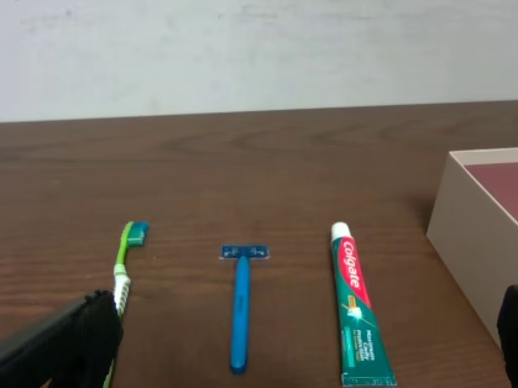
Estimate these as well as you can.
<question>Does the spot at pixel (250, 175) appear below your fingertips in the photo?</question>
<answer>No.</answer>
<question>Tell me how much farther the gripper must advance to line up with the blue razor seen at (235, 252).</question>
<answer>Something like 0.208 m.</answer>
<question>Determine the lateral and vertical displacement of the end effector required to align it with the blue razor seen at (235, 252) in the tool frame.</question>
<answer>The gripper should go 0.056 m to the left and 0.148 m down.</answer>
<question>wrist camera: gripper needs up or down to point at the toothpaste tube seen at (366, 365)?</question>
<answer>Down, toward the toothpaste tube seen at (366, 365).</answer>
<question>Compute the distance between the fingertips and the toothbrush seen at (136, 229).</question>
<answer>About 0.308 m straight-line.</answer>
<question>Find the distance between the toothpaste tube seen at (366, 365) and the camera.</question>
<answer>That's 0.257 m.</answer>
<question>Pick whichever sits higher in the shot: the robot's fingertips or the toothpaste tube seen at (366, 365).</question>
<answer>In the shot, the robot's fingertips appear higher than the toothpaste tube seen at (366, 365).</answer>
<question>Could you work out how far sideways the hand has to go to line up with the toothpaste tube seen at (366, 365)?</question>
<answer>About 0.043 m to the right, I think.</answer>
